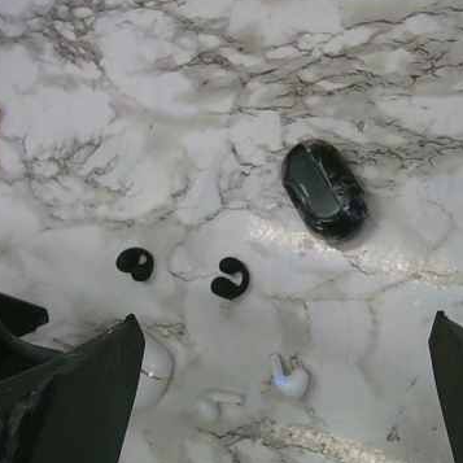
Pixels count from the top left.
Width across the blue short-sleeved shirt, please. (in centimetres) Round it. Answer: I can't answer that: there isn't a blue short-sleeved shirt in the photo.
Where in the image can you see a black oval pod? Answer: (326, 192)
